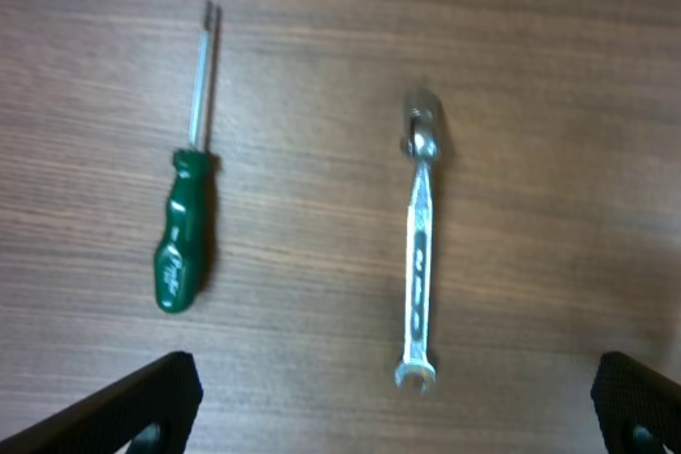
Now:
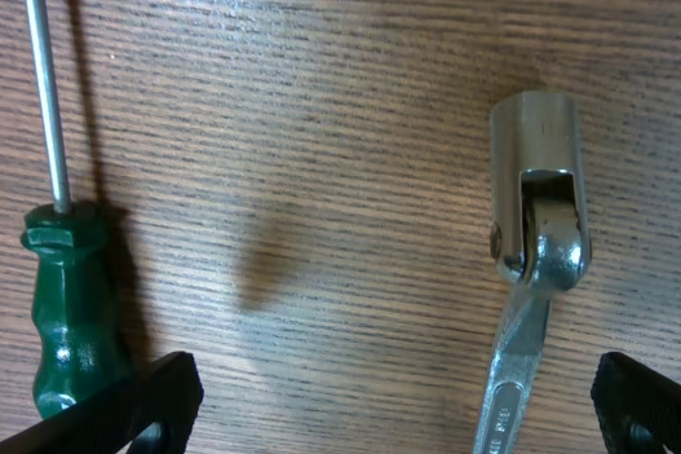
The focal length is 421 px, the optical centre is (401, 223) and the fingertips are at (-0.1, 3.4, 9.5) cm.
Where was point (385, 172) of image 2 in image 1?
[354, 136]
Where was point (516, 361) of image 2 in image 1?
[420, 214]
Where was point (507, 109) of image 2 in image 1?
[405, 95]
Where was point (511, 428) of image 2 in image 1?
[425, 268]
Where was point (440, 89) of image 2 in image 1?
[377, 94]
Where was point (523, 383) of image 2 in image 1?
[426, 230]
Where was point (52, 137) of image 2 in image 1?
[195, 114]
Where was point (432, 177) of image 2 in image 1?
[376, 137]
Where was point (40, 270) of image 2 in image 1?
[176, 181]
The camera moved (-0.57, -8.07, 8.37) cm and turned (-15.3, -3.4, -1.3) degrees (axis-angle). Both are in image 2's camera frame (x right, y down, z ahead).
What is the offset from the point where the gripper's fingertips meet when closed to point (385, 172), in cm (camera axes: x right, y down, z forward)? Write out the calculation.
Match in image 1: (354, 136)
Lens distortion: small
With the camera's turn undone = (354, 136) rotated by (15.3, 3.4, 1.3) degrees = (379, 9)
Disparity in y = 9 - 172 = -163 px
Pixels from centre = 9 - 223 = -214 px
Depth = (focal length · move down - pixels from centre · move ahead) / disparity = (421 · (-8.07) - (-214) · 8.37) / (-163) = (-3397.47 - (-1791.18)) / (-163) = -1606.29 / (-163) = 9.9 cm
Right of the camera = (x - centre x) · depth / focal length = (385 - 401) · 9.9 / 421 = -0.4 cm
Down from the camera = (y - centre y) · depth / focal length = (172 - 223) · 9.9 / 421 = -1.2 cm
From the fingertips = (right, down, depth) - fingertips = (-0.4, -1.2, 9.9) - (-0.1, 3.4, 9.5) = (-0.3, -4.6, 0.4) cm
Between the fingers? no
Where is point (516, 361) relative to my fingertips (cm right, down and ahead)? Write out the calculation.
Match in image 1: (420, 214)
Lens distortion: small
With the camera's turn undone = (420, 214) rotated by (15.3, 3.4, 1.3) degrees = (448, 99)
Disparity in y = 99 - 361 = -262 px
Pixels from centre = 99 - 223 = -124 px
Depth = (focal length · move down - pixels from centre · move ahead) / disparity = (421 · (-8.07) - (-124) · 8.37) / (-262) = (-3397.47 - (-1037.88)) / (-262) = -2359.59 / (-262) = 9.0 cm
Right of the camera = (x - centre x) · depth / focal length = (516 - 401) · 9.0 / 421 = 2.5 cm
Down from the camera = (y - centre y) · depth / focal length = (361 - 223) · 9.0 / 421 = 3.0 cm
From the fingertips = (right, down, depth) - fingertips = (2.5, 3.0, 9.0) - (-0.1, 3.4, 9.5) = (2.6, -0.4, -0.5) cm
Between the fingers? maybe
